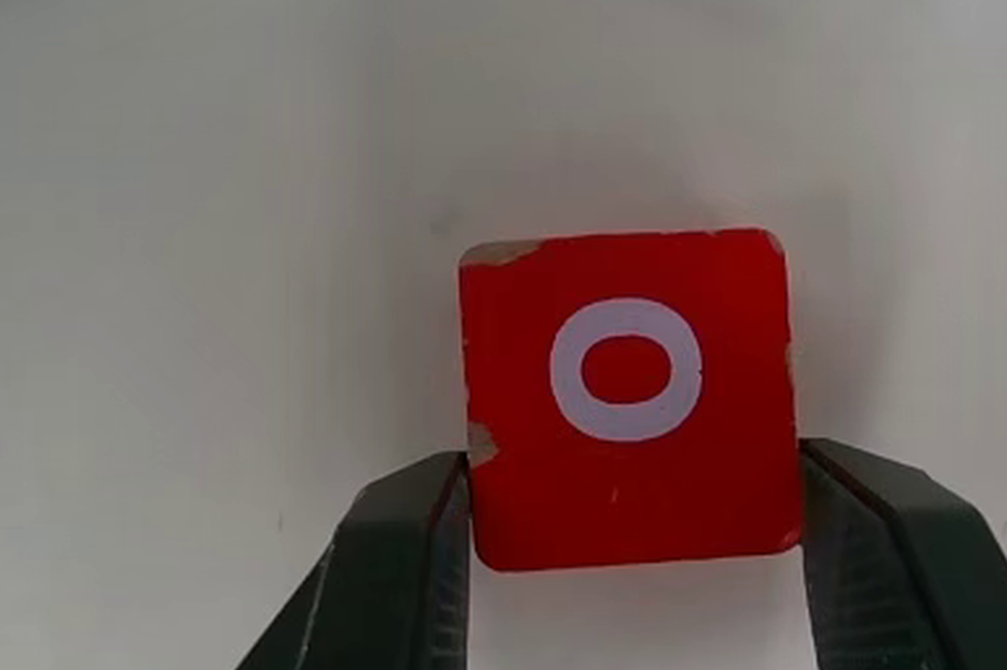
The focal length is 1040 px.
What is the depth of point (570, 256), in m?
0.099
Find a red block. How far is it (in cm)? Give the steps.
Location: (630, 381)
Edge pixels: (620, 236), (641, 562)
Size in the image = sqrt((641 - 620)^2 + (562 - 236)^2) = 327 px
Physical size ≈ 3.1 cm
Depth = focal length * physical size / size in the image = 1040 * 3.1 / 327 = 9.9 cm
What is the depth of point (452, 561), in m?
0.085
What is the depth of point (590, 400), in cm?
9.6
